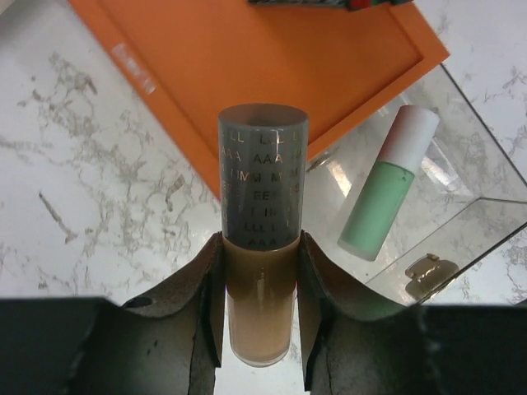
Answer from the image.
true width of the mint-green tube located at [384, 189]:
1 inch
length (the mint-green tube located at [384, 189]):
3 inches
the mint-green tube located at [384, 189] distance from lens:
9 inches
